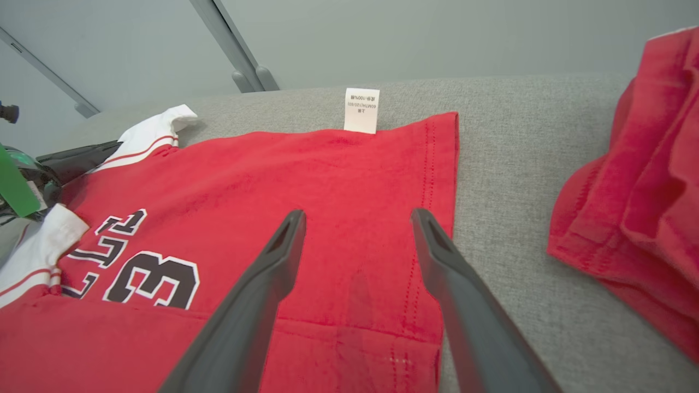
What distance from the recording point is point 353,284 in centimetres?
13.6

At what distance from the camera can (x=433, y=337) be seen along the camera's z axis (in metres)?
0.113

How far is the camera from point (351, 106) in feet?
0.633

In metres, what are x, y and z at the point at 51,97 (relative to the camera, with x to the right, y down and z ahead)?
(-1.110, -0.365, 0.935)

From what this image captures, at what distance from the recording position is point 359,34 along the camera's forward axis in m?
0.507

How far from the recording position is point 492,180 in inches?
5.89

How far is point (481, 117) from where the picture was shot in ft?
0.603

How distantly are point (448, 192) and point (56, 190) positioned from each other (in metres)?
0.360

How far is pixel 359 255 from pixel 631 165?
0.386 feet

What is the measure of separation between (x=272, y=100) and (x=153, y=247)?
183 mm

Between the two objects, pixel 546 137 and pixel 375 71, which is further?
pixel 375 71

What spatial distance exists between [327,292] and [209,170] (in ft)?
0.500

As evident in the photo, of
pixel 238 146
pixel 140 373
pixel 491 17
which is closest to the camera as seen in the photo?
pixel 140 373

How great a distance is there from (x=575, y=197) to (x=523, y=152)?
0.166ft

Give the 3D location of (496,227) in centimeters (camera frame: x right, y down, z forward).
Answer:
(7.3, 1.6, 13.4)

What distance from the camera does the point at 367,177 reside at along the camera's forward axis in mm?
172

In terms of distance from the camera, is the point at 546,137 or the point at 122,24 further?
the point at 122,24

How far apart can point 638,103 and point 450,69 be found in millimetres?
454

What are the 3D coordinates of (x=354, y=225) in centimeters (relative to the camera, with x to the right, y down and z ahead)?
(0.3, 1.7, 15.5)

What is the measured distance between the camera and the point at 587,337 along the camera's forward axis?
0.327ft

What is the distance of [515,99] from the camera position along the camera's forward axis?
0.191m

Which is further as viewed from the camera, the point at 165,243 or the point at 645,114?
the point at 165,243

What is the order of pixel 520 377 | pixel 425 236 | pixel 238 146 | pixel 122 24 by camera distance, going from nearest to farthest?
pixel 520 377, pixel 425 236, pixel 238 146, pixel 122 24
